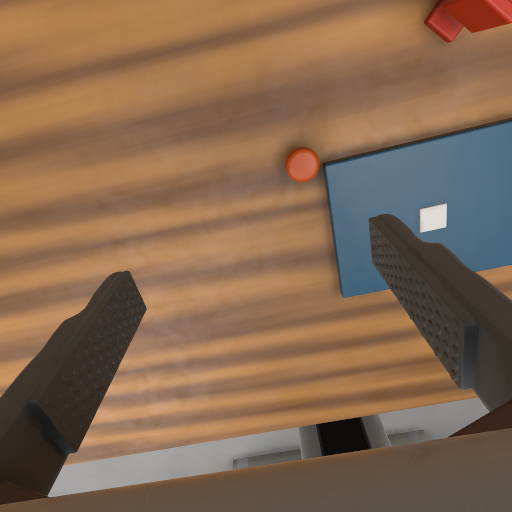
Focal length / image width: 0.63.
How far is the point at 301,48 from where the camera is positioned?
0.252 metres

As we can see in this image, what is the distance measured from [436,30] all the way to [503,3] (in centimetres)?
5.8

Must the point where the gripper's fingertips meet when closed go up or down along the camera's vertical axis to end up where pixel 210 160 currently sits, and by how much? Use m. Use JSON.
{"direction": "up", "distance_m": 0.088}

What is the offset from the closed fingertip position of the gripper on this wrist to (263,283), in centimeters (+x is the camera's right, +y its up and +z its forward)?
(1.0, -2.4, 20.0)

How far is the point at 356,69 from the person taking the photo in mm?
259

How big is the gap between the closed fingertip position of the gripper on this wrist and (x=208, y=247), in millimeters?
186

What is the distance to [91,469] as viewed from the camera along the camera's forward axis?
5.601 ft

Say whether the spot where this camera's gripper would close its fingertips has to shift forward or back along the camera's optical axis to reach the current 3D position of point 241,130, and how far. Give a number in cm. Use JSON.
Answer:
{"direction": "forward", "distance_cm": 13.2}

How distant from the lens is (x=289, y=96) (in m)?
0.267

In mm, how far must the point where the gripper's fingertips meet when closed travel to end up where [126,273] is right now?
54

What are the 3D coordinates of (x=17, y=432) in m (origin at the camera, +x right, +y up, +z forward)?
(-0.058, -0.043, 0.081)

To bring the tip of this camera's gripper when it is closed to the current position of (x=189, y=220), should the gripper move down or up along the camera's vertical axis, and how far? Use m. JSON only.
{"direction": "up", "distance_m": 0.038}

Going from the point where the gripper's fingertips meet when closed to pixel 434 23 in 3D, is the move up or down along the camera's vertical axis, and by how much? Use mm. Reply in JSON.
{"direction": "up", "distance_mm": 173}

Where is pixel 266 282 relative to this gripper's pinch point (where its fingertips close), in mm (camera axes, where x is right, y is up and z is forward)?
(13, -23, 199)

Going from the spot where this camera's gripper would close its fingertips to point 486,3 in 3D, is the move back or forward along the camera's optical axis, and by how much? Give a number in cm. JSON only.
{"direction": "forward", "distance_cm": 4.4}

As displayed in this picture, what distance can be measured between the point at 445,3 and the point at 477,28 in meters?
0.027

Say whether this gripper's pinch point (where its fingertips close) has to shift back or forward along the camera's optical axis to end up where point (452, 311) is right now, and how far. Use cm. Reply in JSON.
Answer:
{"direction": "back", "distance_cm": 6.7}

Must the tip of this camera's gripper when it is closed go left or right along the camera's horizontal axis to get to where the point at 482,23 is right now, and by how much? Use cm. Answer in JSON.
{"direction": "right", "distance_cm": 14.7}

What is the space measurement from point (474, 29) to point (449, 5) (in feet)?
0.082

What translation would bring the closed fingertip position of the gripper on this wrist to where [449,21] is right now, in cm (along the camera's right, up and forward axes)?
(14.2, 17.4, 9.2)
